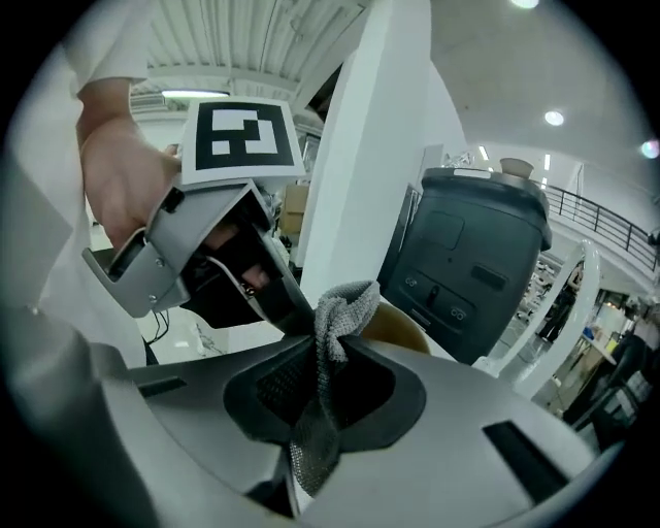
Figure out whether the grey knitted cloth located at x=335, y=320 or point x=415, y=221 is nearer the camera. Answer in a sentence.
That would be the grey knitted cloth located at x=335, y=320.
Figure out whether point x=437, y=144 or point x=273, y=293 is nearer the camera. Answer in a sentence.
That would be point x=273, y=293.
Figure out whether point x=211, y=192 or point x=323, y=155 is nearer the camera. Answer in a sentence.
That would be point x=211, y=192.
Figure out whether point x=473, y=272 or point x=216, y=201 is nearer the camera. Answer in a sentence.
That would be point x=216, y=201.
